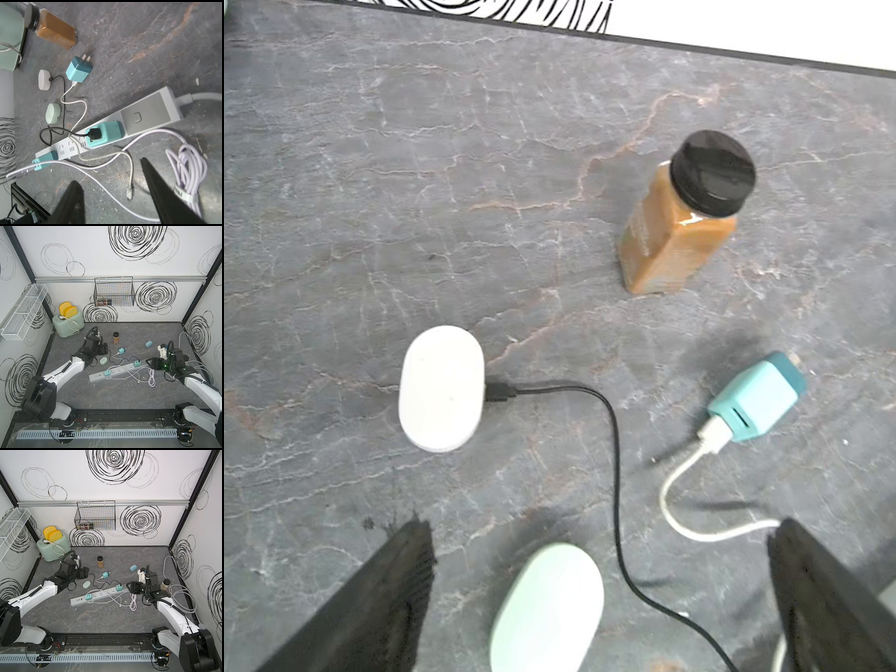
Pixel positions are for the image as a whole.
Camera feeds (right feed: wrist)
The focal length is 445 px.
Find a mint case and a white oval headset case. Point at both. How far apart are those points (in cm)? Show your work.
Mint case: at (548, 610), depth ~ 19.7 cm
White oval headset case: at (441, 386), depth ~ 22.5 cm
Difference in the image plane ~ 10.4 cm
Depth difference = 22.5 - 19.7 = 2.8 cm
Distance = sqrt(difference in the image plane**2 + depth difference**2) = sqrt(10.4**2 + 2.8**2) = 10.8 cm
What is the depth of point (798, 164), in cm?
39.9
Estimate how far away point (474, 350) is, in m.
0.237
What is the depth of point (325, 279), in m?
0.258
